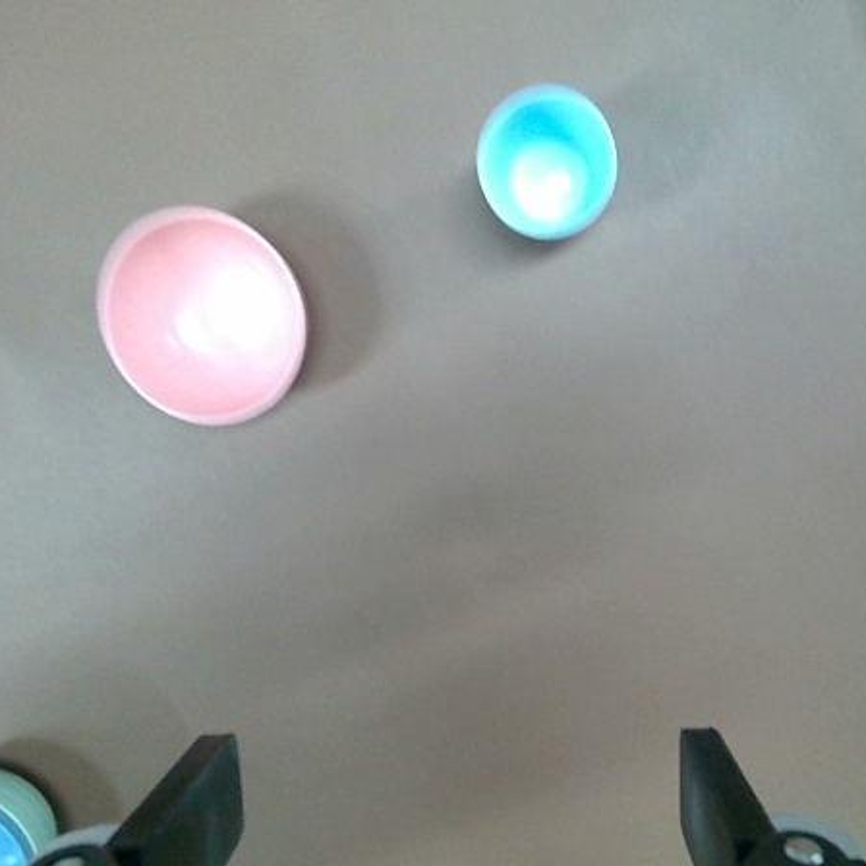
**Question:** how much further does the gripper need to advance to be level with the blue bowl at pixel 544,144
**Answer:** 13.4 inches.

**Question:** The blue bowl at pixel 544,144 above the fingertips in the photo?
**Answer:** Yes.

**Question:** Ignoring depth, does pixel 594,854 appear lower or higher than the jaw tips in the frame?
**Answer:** Lower.

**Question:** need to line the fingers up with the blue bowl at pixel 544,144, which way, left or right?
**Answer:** Right.

